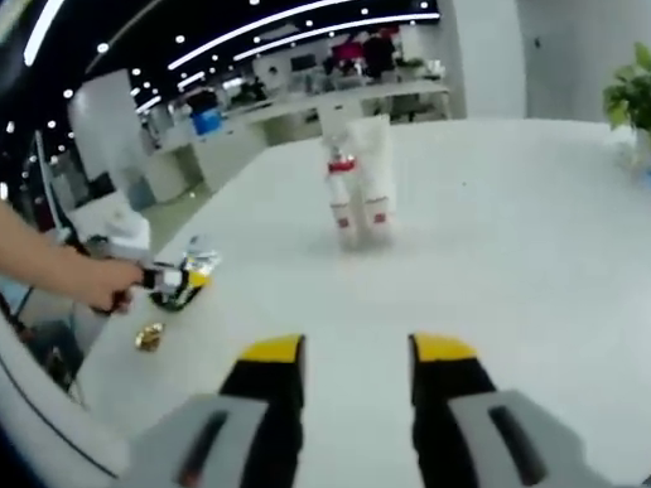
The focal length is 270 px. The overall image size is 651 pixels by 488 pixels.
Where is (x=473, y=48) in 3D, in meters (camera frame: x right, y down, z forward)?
(1.330, -1.801, 1.651)

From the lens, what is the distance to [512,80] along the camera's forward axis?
171.4 centimetres

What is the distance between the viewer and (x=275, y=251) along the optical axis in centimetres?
45.4

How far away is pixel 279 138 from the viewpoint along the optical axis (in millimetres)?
3099

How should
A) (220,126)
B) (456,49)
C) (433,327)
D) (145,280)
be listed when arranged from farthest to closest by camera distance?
(220,126)
(456,49)
(145,280)
(433,327)

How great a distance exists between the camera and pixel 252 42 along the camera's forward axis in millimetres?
4039

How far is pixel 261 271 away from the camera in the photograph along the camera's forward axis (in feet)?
1.37

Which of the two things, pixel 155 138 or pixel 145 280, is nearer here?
pixel 145 280

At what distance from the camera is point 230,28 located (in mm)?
3464

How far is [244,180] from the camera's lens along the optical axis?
0.82 m

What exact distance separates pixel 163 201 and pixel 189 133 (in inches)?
44.05

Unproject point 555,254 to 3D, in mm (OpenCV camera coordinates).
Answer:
(320, 24, 267)

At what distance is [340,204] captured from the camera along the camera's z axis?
1.182 ft

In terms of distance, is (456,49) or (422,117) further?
(422,117)

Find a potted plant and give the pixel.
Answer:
[649, 109]

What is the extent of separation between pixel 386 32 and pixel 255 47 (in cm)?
274.2

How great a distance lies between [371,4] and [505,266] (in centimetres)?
579.8

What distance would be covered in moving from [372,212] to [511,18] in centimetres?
278.0
